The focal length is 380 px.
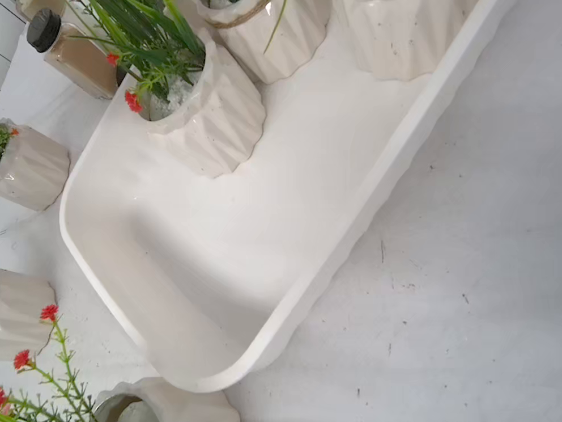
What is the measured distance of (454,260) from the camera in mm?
247

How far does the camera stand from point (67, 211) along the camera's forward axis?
318 mm

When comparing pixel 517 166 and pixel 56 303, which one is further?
pixel 56 303

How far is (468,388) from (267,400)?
121 millimetres

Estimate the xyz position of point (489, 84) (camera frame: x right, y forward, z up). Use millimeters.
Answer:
(128, 275, 73)

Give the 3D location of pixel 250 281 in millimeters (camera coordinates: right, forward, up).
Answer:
(-26, 296, -52)

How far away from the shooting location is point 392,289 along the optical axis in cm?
25.5

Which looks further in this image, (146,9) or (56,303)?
(56,303)

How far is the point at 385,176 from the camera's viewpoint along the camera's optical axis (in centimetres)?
22.4

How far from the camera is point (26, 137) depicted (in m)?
0.412

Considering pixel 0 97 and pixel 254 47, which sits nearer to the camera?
pixel 254 47

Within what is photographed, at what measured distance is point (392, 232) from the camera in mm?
267

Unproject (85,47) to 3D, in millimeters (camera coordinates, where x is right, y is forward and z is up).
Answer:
(-226, 416, 175)

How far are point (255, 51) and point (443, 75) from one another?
155mm

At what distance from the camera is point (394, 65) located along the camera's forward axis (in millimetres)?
279

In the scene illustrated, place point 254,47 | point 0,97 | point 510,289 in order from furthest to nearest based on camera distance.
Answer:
point 0,97 > point 254,47 > point 510,289

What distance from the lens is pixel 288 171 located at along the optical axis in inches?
12.42

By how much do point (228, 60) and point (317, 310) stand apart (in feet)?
0.609

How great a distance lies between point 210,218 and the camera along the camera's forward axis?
13.10 inches

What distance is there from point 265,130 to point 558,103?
0.191m

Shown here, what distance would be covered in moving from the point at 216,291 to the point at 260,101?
0.156m

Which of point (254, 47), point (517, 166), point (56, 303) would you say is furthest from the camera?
point (56, 303)

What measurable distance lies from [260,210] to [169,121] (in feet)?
0.319
